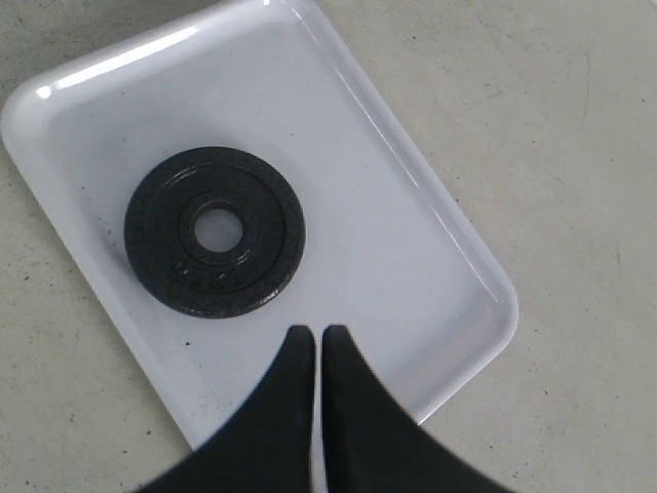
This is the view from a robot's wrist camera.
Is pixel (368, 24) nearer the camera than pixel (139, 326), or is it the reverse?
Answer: pixel (139, 326)
